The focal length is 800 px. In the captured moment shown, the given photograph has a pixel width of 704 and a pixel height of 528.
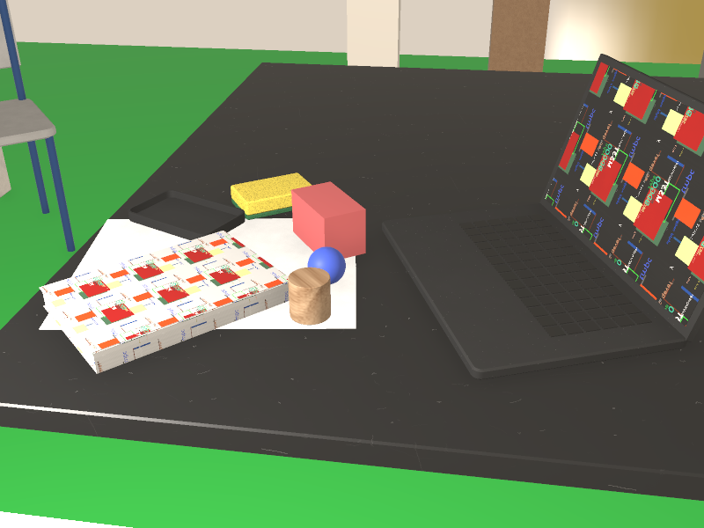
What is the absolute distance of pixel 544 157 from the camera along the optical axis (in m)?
1.246

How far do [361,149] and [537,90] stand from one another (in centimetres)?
46.7

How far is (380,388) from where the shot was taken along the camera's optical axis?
74.1 centimetres

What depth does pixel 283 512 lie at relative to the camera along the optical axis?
1.787m

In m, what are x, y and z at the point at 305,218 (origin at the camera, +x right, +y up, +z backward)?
(-0.056, 0.055, -0.973)

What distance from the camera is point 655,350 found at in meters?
0.784

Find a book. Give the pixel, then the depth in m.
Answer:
[163, 298], 0.835 m

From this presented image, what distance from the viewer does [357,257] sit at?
0.965m

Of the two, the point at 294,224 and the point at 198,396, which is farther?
the point at 294,224

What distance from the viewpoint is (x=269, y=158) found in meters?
1.251

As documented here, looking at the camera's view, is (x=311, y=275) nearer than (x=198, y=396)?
No

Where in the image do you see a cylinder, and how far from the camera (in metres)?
[310,296], 0.816 metres

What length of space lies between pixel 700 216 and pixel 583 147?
0.759 ft

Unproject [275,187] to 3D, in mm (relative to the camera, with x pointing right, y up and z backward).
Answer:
(-103, 103, -1082)

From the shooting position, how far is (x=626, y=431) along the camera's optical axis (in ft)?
2.253

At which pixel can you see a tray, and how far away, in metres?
(186, 215), 1.062 metres

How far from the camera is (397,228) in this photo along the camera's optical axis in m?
1.006

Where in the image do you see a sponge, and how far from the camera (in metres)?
(267, 195), 1.059 metres

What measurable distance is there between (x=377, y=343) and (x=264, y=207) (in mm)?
326

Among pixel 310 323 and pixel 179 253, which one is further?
pixel 179 253

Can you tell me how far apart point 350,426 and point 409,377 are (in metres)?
0.088
